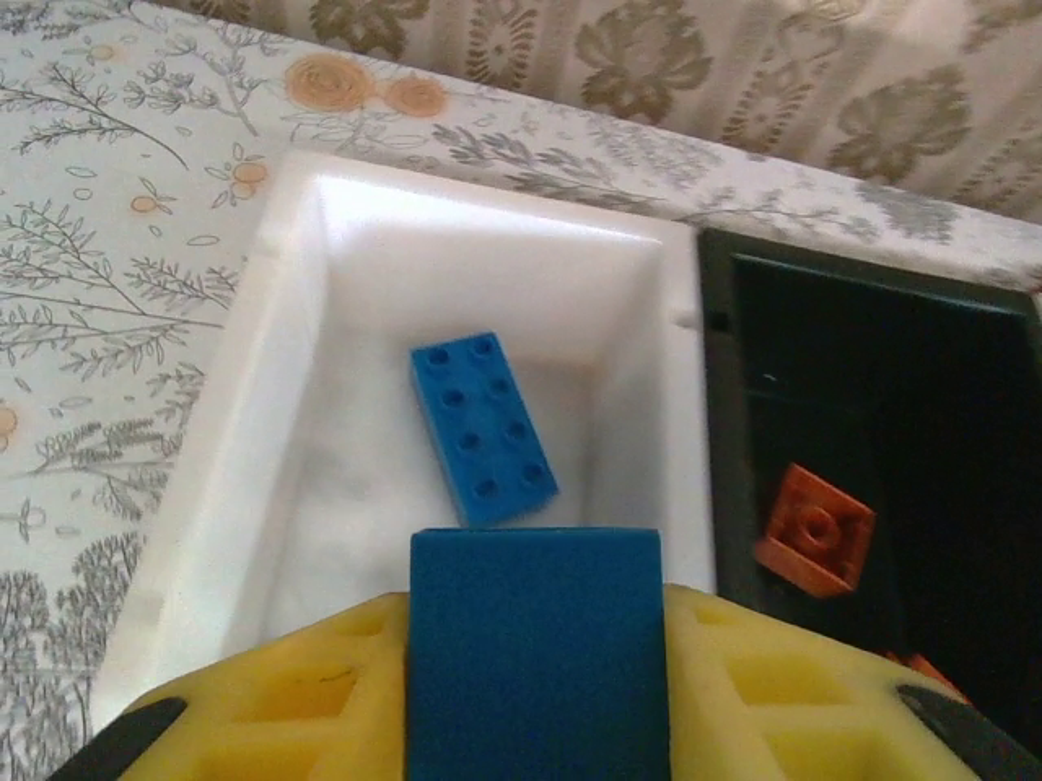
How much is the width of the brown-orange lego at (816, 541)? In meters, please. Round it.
0.03m
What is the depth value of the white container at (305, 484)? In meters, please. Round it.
0.21m
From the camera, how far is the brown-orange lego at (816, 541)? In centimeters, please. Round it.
21cm
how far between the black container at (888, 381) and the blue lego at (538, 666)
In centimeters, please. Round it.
22cm
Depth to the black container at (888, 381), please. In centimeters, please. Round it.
24cm
